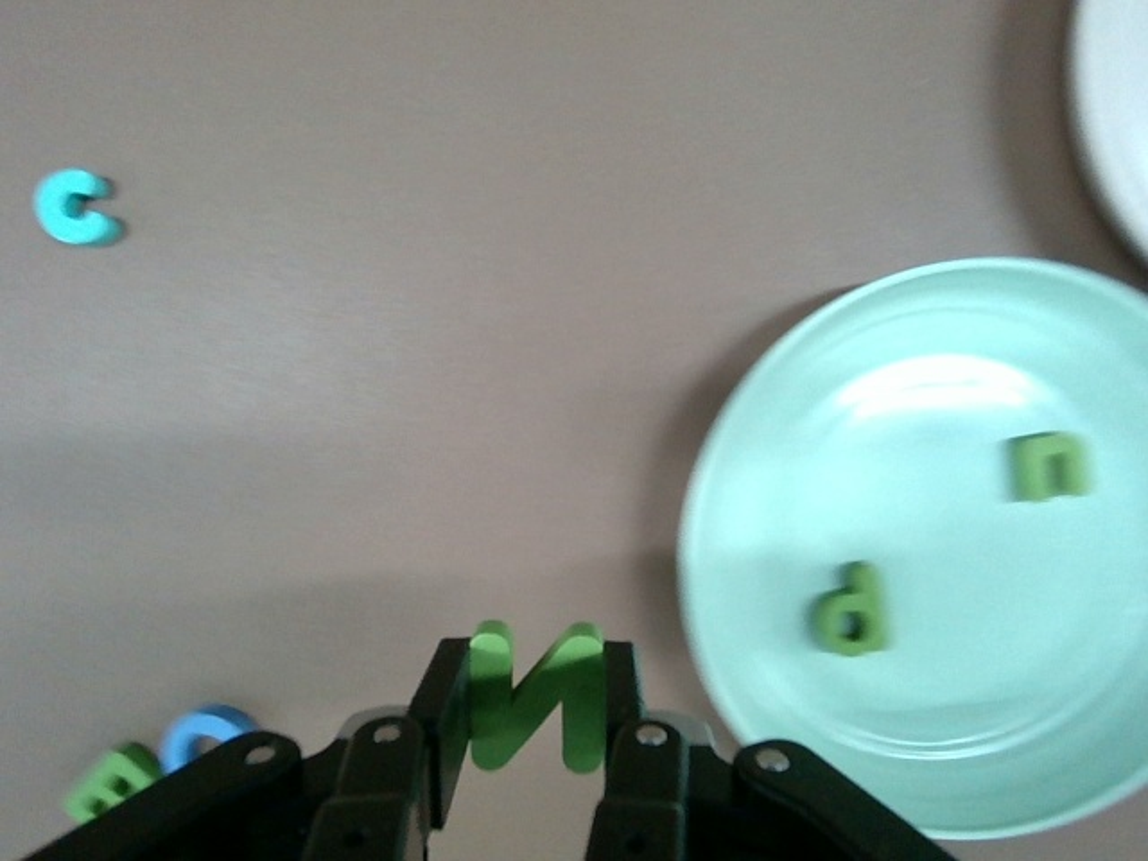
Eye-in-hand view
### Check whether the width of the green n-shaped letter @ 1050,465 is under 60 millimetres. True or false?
true

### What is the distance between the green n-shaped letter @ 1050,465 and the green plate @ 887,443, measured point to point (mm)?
59 millimetres

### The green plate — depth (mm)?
250 millimetres

